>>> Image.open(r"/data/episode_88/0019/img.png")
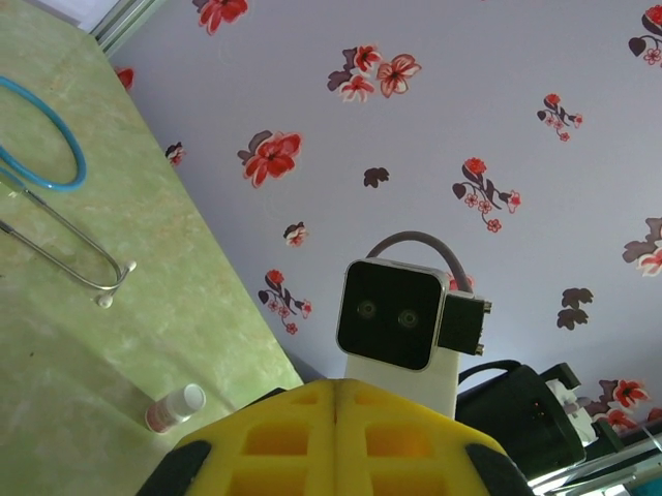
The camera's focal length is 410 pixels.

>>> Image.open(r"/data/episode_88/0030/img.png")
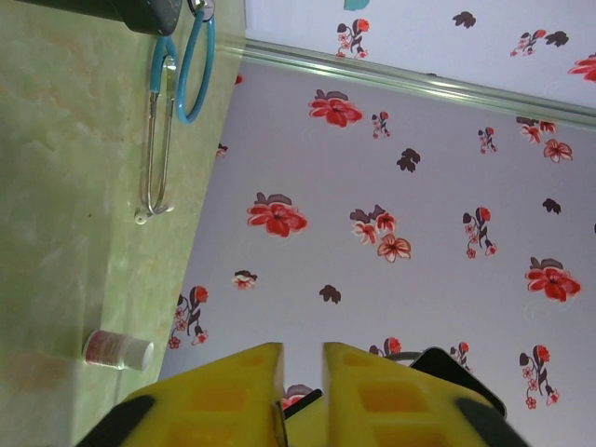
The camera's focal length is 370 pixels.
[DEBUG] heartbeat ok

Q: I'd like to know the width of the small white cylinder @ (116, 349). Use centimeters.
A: My estimate is 2.8cm.
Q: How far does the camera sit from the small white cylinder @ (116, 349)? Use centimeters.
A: That's 30.7cm.
